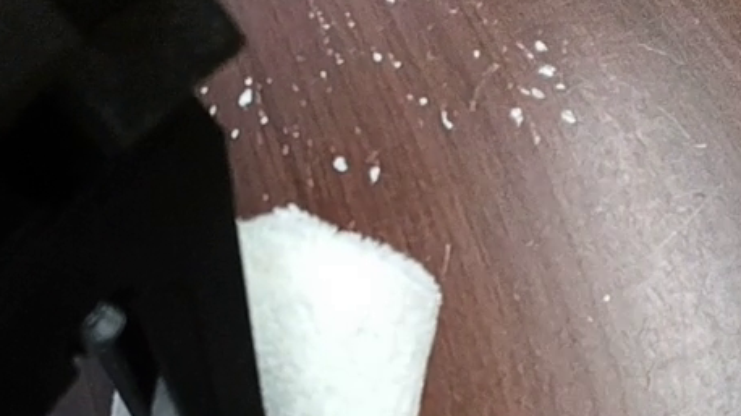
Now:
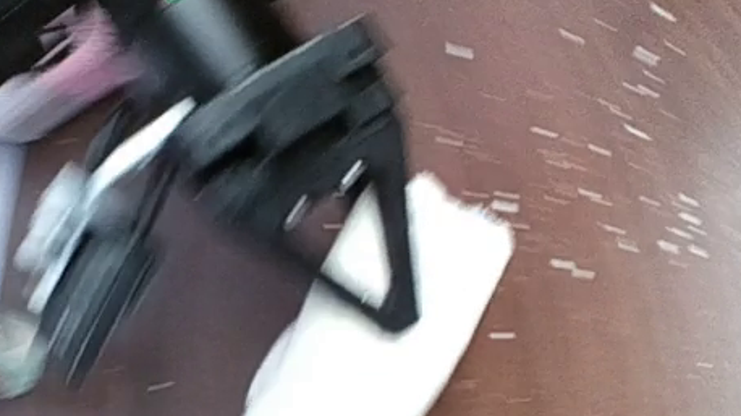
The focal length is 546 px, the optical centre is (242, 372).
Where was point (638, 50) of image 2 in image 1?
out of view
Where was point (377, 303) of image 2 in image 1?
moved
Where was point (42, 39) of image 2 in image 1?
moved
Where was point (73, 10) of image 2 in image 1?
moved
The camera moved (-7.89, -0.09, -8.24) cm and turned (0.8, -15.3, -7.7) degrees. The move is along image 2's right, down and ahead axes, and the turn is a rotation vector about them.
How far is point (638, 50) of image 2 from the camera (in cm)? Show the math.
In image 1: out of view, so can't triangulate
Estimated depth: about 19.0 cm
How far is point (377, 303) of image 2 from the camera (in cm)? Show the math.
In image 1: it moved, so can't triangulate
Estimated depth: about 18.2 cm
